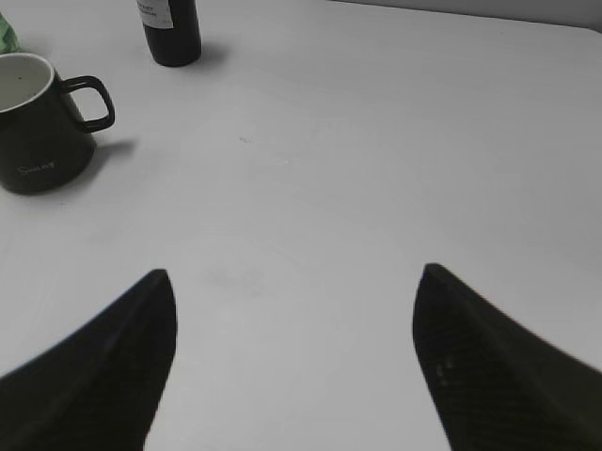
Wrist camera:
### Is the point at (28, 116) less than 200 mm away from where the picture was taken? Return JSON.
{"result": false}

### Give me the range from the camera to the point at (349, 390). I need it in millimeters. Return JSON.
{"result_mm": 305}

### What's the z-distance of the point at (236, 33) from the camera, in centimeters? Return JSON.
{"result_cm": 57.6}

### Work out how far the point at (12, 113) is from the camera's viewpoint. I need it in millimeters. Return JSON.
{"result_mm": 338}

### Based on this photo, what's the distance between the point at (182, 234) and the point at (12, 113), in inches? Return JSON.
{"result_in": 5.9}

